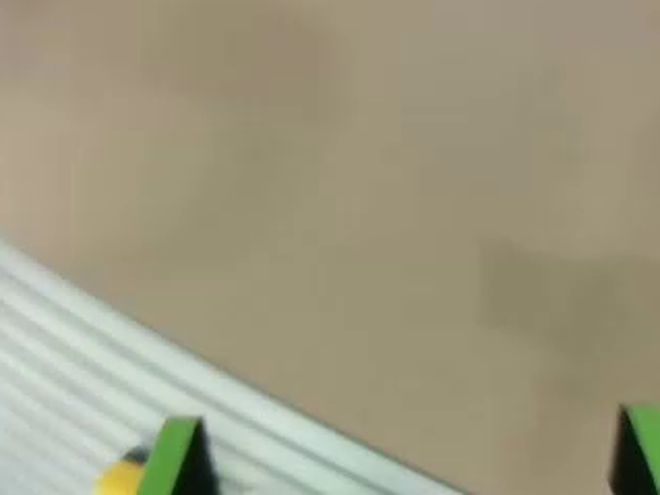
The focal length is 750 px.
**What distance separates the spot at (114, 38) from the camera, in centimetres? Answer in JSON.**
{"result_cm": 31.3}

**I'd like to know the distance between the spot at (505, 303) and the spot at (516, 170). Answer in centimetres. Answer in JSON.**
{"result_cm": 5.3}

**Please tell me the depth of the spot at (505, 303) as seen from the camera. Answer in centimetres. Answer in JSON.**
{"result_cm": 28.6}

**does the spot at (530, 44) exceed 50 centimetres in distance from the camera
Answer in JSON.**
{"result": false}

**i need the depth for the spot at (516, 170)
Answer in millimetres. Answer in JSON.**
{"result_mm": 268}

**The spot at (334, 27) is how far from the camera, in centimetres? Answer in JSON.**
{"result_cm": 27.6}

